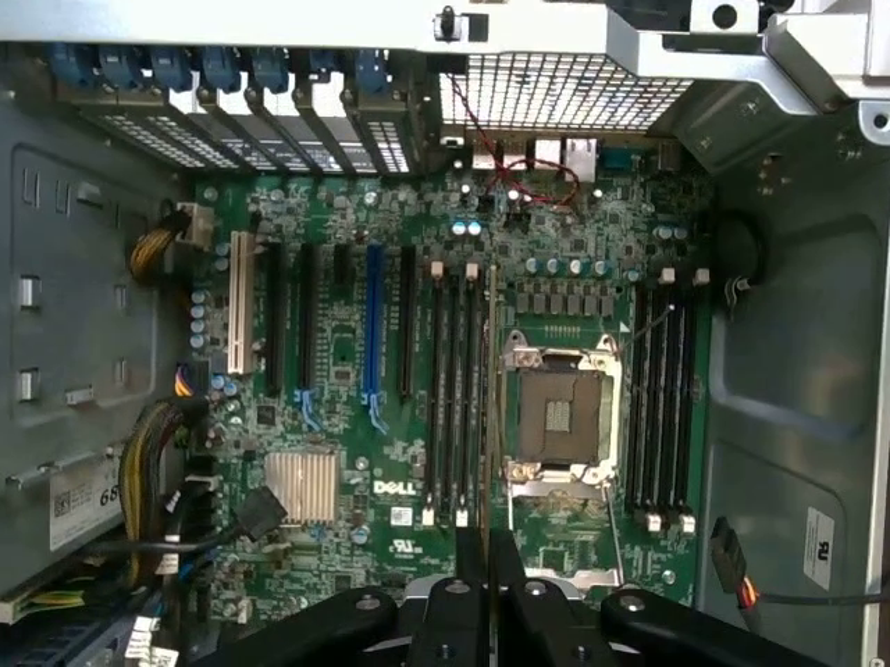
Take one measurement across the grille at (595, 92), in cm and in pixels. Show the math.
Real span ≈ 10.1 cm
Endpoints: (463, 91), (681, 94)
Span in the image = √((681 - 463)² + (94 - 91)²) = 218 px
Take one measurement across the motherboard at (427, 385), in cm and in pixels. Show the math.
Real span ≈ 30.7 cm
Endpoints: (210, 394), (706, 374)
Span in the image = √((706 - 210)² + (394 - 374)²) = 496 px
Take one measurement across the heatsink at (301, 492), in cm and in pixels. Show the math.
Real span ≈ 4.4 cm
Endpoints: (301, 453), (301, 523)
Span in the image = 523 - 453 = 70 px
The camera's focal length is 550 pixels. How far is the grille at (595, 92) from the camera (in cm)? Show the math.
Depth = focal length × real span / span in the image = 550 × 10.1 / 218 = 25.5 cm
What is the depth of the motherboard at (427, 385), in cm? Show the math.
Depth = focal length × real span / span in the image = 550 × 30.7 / 496 = 34.0 cm
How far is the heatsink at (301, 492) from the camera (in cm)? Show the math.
Depth = focal length × real span / span in the image = 550 × 4.4 / 70 = 34.6 cm
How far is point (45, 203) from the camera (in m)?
0.230
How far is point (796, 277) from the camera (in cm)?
25.5
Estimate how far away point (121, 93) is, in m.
0.231
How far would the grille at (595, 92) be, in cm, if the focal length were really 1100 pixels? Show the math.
Depth = focal length × real span / span in the image = 1100 × 10.1 / 218 = 51.0 cm
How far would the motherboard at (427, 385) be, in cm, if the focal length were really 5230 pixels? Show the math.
Depth = focal length × real span / span in the image = 5230 × 30.7 / 496 = 323.7 cm
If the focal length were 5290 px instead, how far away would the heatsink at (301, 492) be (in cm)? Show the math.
Depth = focal length × real span / span in the image = 5290 × 4.4 / 70 = 332.5 cm
